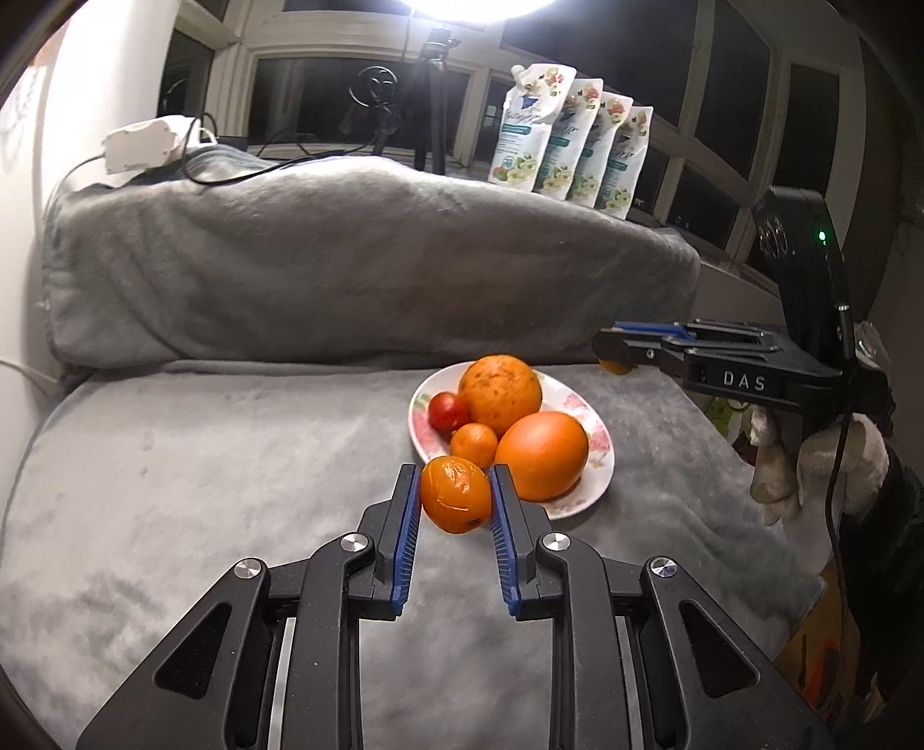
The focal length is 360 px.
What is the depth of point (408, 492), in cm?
10.2
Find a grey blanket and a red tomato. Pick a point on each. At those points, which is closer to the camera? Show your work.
Grey blanket: pixel (202, 462), depth ≈ 22.7 cm
Red tomato: pixel (448, 410), depth ≈ 27.8 cm
Depths: 22.7 < 27.8
Closer: grey blanket
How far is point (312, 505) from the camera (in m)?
0.228
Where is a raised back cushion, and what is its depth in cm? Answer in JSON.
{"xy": [347, 260], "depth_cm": 28.5}
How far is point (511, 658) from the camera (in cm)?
16.3
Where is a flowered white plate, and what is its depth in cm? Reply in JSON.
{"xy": [601, 447], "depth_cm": 29.4}
